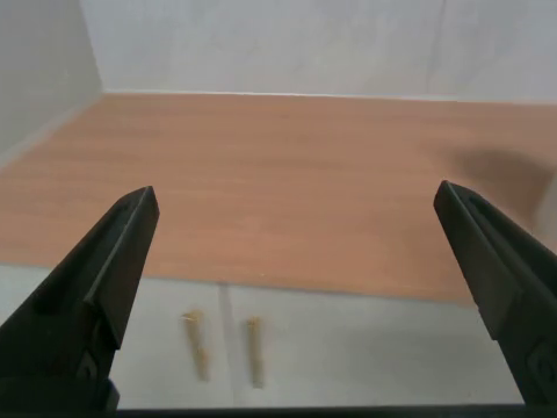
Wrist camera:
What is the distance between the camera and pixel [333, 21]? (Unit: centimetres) About 80.8 centimetres.
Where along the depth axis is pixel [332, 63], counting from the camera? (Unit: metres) About 0.859 metres.
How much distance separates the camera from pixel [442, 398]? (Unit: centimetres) About 53.9 centimetres.
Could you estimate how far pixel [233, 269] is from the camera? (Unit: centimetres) About 42.6 centimetres.
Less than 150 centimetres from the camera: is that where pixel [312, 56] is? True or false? True.
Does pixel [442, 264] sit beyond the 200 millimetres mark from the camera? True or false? True.
